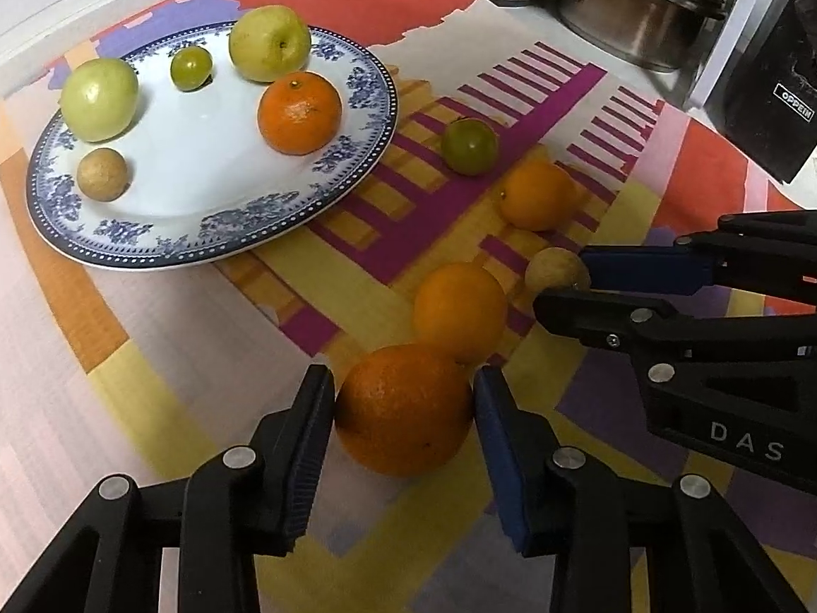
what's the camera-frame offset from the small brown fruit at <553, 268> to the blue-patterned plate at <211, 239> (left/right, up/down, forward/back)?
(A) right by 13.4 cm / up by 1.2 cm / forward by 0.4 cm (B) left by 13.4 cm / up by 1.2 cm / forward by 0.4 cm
(B)
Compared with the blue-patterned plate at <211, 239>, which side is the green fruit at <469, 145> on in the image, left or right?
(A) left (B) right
(B)
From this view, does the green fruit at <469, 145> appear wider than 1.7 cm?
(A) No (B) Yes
(B)
